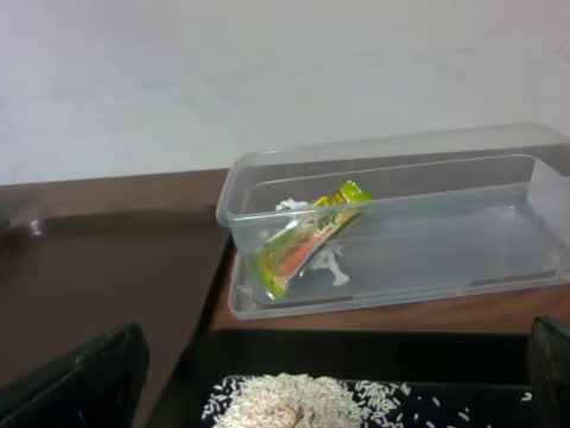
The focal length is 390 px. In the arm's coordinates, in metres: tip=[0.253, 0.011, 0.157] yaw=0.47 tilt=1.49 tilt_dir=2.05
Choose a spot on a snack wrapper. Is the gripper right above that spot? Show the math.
Snack wrapper: pixel (291, 247)
Going straight down, the gripper lands: below the image
Gap right in the image ≈ -0.047 m
Gap up in the image ≈ 0.211 m
Image right, in the arm's axes = (cos(yaw), sin(yaw)) = (cos(0.47), sin(0.47)) = (0.892, 0.453)
Image up, in the arm's axes = (-sin(yaw), cos(yaw)) = (-0.453, 0.892)
Move = gap right × image right + gap up × image up = -0.047 × (0.892, 0.453) + 0.211 × (-0.453, 0.892) = (-0.138, 0.167) m
Goal = tip + move = (0.253, 0.011) + (-0.138, 0.167) = (0.115, 0.178) m
Length of the move = √((-0.138)² + 0.167²) = 0.217 m
Lined up (within 0.02 m)? 0.217 ≥ 0.02, so no
